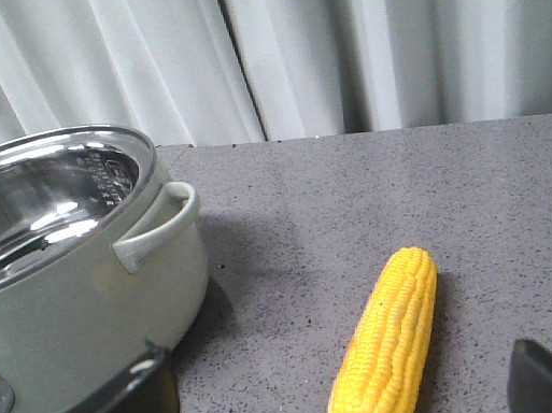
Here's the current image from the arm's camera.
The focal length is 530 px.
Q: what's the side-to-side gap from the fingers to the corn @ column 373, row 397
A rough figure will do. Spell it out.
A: two centimetres right
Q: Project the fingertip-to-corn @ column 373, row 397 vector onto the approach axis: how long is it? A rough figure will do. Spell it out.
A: fourteen centimetres
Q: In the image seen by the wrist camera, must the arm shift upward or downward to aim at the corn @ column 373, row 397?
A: down
